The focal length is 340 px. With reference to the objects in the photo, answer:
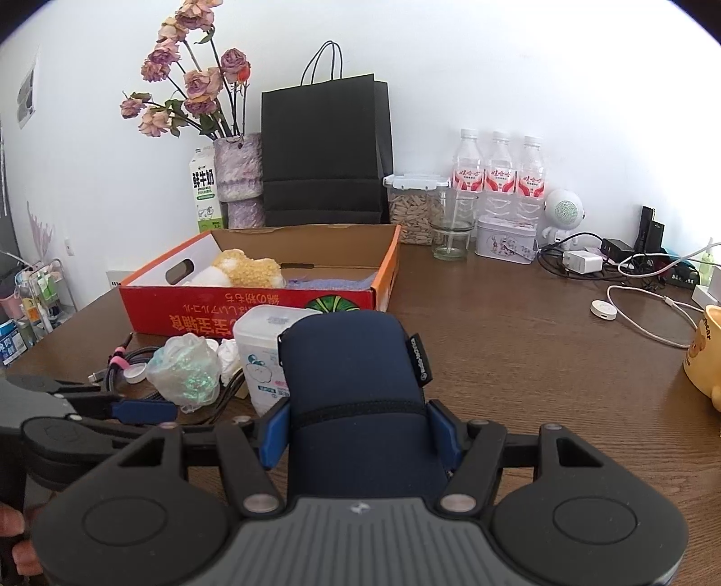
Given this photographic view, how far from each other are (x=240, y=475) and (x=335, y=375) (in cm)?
6.7

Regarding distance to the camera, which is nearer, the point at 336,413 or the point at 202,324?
the point at 336,413

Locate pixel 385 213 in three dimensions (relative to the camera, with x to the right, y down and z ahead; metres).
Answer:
(0.045, -0.211, 0.606)

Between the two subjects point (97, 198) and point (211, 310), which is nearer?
point (211, 310)

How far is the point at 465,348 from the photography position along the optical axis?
1.075 feet

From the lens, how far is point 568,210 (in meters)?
0.514

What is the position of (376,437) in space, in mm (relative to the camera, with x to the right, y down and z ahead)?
(5, 39, 112)

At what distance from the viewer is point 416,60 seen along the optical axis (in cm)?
51.3

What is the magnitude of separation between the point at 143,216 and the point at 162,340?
2.799 feet

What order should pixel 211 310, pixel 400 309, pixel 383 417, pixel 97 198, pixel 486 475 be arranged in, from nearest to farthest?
pixel 486 475
pixel 383 417
pixel 211 310
pixel 400 309
pixel 97 198

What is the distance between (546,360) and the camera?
0.301 meters

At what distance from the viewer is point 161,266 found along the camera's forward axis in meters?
0.415

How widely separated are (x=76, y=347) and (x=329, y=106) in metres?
0.586

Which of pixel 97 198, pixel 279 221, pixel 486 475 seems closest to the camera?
pixel 486 475

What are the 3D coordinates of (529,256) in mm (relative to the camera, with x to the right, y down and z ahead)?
(285, -118, 513)

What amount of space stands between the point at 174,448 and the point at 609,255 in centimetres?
73.2

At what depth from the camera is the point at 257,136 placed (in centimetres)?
61.2

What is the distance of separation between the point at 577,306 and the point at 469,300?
0.525 ft

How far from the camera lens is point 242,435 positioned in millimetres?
85

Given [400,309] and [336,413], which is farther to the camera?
[400,309]

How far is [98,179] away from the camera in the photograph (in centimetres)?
91.2

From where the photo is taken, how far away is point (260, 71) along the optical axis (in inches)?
23.64

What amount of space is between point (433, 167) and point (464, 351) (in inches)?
18.30
